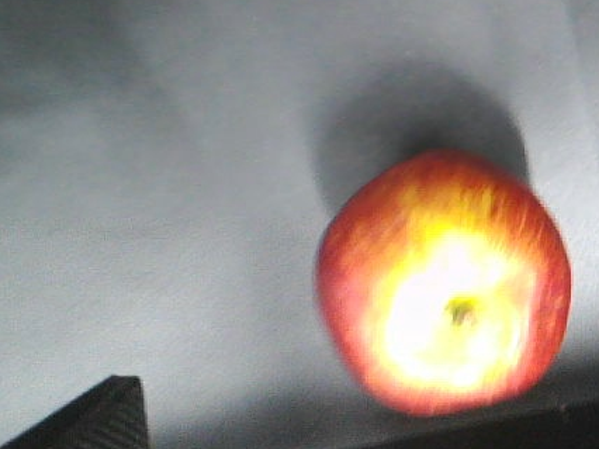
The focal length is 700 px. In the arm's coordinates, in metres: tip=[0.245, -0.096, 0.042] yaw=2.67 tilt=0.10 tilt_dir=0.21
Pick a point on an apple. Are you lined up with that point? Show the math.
Apple: at (446, 280)
Going straight down, the gripper lands at: (419, 280)
Error right in the picture: about 0.007 m
Error up in the picture: about 0.000 m
Picture right, in the arm's axes = (cos(yaw), sin(yaw)) = (cos(2.67), sin(2.67)) = (-0.891, 0.454)
Picture up, in the arm's axes = (-sin(yaw), cos(yaw)) = (-0.454, -0.891)
Move = error right * picture right + error up * picture up = 0.007 * (-0.891, 0.454) + 0.000 * (-0.454, -0.891) = (-0.006, 0.003) m
Target = tip + move = (0.245, -0.096) + (-0.006, 0.003) = (0.239, -0.093) m
Distance to move = sqrt((-0.006)^2 + 0.003^2) = 0.007 m
Lined up (within 0.02 m)? 0.007 < 0.02, so yes
